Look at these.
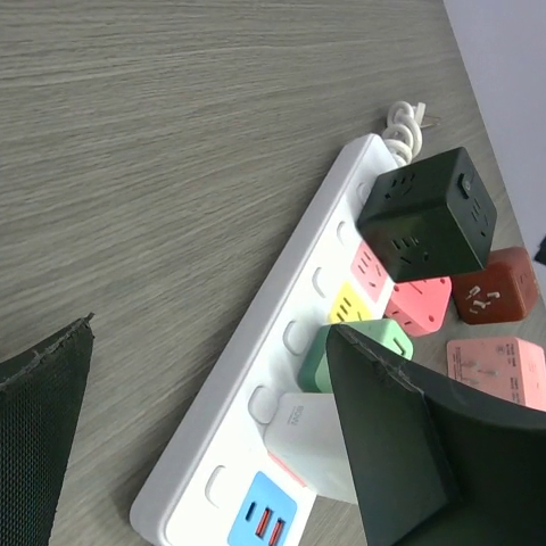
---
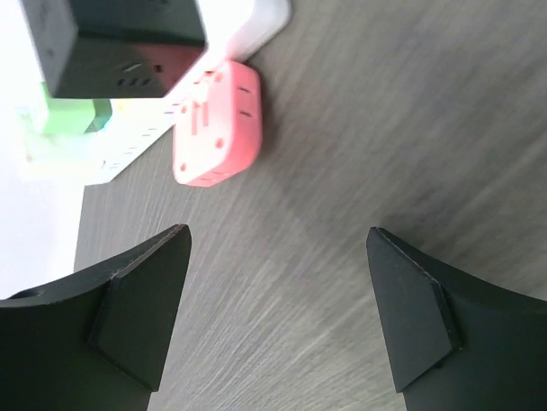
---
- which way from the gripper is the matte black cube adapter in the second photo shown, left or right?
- left
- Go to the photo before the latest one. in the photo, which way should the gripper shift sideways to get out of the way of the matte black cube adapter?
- left
